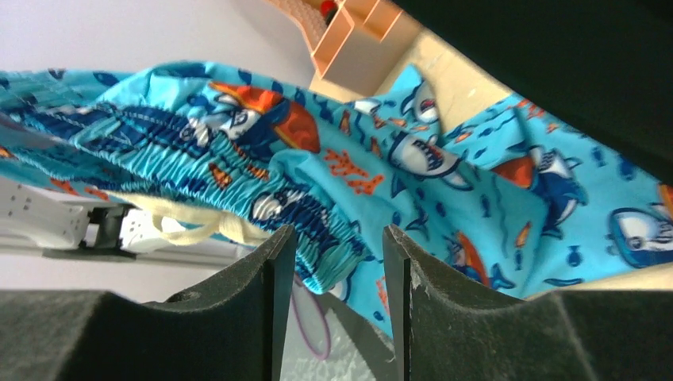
Along the viewing direction, how far away is the spot at pixel (137, 71)?
1: 0.62 metres 2: 0.42 metres

1

Could you tell me how far apart the spot at pixel (137, 71) and the spot at pixel (348, 259) really are?
1: 0.34 metres 2: 0.60 metres

2

Depth check: is the spot at pixel (397, 317) in front of the spot at pixel (332, 363) from the camera's point of view?
1: Yes 2: No

1

Check which of the spot at pixel (348, 259) and the spot at pixel (236, 195) is farther from the camera.
1: the spot at pixel (348, 259) 2: the spot at pixel (236, 195)

1

Checking: how far is the spot at pixel (348, 240) from my camera right now?
1: 0.22 metres 2: 0.38 metres

1

